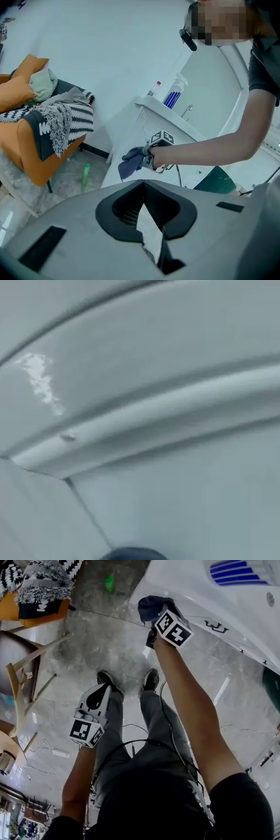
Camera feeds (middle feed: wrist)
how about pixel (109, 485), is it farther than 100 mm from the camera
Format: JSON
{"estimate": false}
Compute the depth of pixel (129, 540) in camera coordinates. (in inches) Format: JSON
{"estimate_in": 3}
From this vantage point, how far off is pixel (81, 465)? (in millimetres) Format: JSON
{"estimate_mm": 64}
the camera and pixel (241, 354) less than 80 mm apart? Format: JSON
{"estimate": true}
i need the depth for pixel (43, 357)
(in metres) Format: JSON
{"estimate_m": 0.06}
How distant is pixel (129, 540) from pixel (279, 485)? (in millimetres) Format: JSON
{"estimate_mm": 72}
